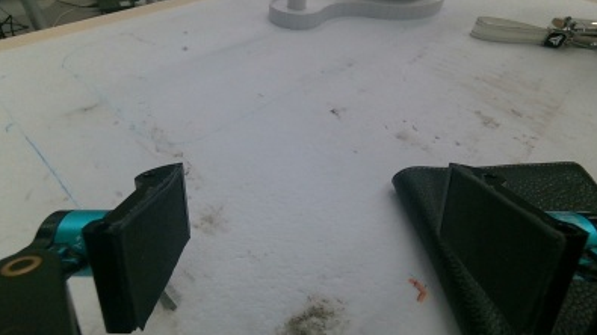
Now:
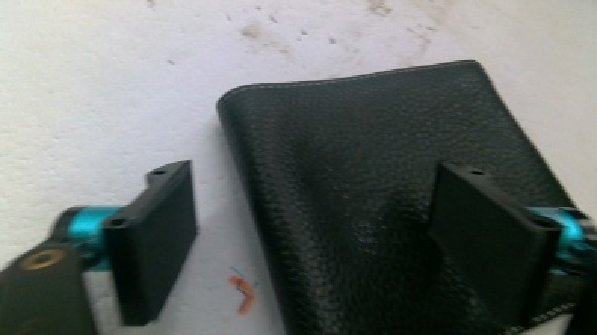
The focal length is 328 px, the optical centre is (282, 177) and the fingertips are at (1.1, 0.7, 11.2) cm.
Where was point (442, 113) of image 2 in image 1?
[551, 195]
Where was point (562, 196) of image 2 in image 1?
out of view
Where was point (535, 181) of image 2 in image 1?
out of view
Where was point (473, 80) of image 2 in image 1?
[575, 175]
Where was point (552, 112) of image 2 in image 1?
out of view
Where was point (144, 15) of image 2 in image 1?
[335, 124]
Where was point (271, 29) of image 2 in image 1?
[415, 135]
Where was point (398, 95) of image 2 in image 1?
[516, 180]
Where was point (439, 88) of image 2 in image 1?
[547, 178]
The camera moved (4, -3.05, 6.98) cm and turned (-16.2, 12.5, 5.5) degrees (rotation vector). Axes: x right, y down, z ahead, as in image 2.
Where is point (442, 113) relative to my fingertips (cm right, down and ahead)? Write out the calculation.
Same point in image 1: (551, 195)
Lens distortion: small
Corrected for the turn = (551, 195) rotated by (16.2, -12.5, -5.5) degrees = (451, 84)
Disparity in y = 84 - 113 = -29 px
Pixels from centre = 84 - 177 = -93 px
Depth = (focal length * move down - pixels from centre * move ahead) / disparity = (328 * (-3.05) - (-93) * 6.98) / (-29) = (-1000.4 - (-649.14)) / (-29) = -351.26 / (-29) = 12.1 cm
Right of the camera = (x - centre x) * depth / focal length = (442 - 282) * 12.1 / 328 = 5.9 cm
Down from the camera = (y - centre y) * depth / focal length = (113 - 177) * 12.1 / 328 = -2.4 cm
From the fingertips = (right, down, depth) - fingertips = (5.9, -2.4, 12.1) - (1.1, 0.7, 11.2) = (4.8, -3.1, 0.9) cm
Between the fingers? no
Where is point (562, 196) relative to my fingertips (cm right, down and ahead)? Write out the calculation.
Same point in image 1: out of view, so can't triangulate
Depth ≈ 11.6 cm
Right of the camera = (x - centre x) * depth / focal length = (562 - 282) * 11.6 / 328 = 9.9 cm
Down from the camera = (y - centre y) * depth / focal length = (196 - 177) * 11.6 / 328 = 0.7 cm
From the fingertips = (right, down, depth) - fingertips = (9.9, 0.7, 11.6) - (1.1, 0.7, 11.2) = (8.8, 0.0, 0.4) cm
Between the fingers? no
